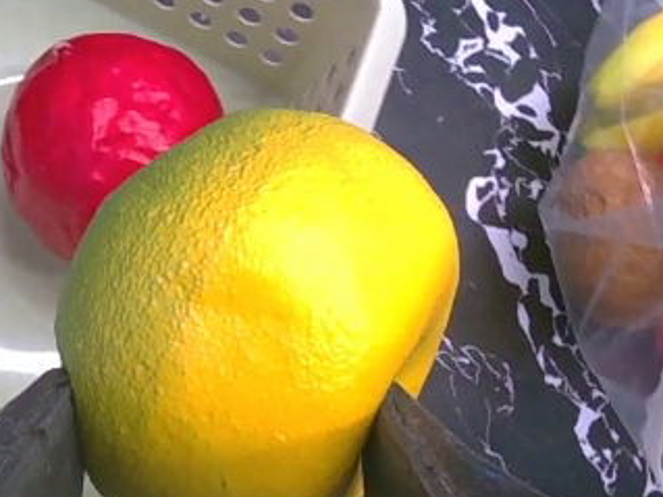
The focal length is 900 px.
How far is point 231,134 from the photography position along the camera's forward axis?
135mm

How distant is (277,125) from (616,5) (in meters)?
0.293

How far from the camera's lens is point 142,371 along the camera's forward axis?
0.391 feet

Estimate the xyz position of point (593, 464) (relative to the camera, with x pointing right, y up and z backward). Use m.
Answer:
(0.104, -0.087, -0.369)

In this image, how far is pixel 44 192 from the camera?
0.258 m

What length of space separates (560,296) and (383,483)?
0.910ft

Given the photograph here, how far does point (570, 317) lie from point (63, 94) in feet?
0.664

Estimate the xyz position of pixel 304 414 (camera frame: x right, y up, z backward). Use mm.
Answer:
(-4, -22, -120)

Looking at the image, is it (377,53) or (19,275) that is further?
(19,275)

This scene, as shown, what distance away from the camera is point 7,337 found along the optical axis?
296mm

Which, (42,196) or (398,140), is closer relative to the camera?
(42,196)

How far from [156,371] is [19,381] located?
0.195 meters

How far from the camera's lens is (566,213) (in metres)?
0.335

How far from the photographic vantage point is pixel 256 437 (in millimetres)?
119

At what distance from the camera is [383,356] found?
125 mm

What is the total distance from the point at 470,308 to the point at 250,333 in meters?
0.257

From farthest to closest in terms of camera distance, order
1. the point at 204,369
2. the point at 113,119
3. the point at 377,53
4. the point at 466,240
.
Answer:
the point at 466,240 > the point at 377,53 > the point at 113,119 > the point at 204,369

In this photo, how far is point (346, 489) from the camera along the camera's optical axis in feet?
0.432

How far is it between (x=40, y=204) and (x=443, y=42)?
20.4 centimetres

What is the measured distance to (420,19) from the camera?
0.396m

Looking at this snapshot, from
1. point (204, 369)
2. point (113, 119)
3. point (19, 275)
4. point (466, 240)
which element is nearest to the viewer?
point (204, 369)

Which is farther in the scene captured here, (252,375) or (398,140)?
(398,140)

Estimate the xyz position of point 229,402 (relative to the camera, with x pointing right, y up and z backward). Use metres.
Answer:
(-0.014, -0.020, -0.118)
